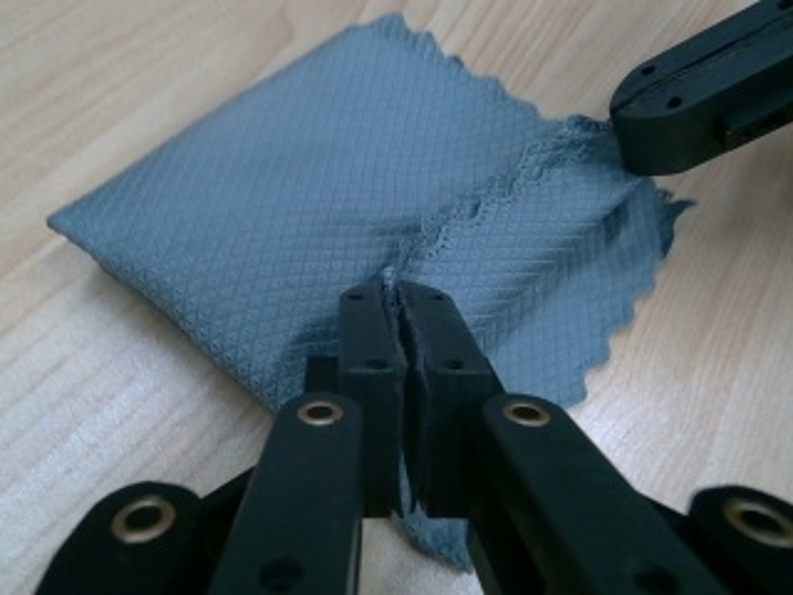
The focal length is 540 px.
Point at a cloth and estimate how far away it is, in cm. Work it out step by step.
Location: (370, 169)
Endpoints: (237, 98), (582, 384)
Apparent size = √((582 − 237)² + (384 − 98)²) = 448 px
Actual size ≈ 11.3 cm
Depth = focal length × actual size / apparent size = 540 × 11.3 / 448 = 13.6 cm
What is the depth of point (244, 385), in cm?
10.6
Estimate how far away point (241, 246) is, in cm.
10.9
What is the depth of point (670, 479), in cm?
12.3
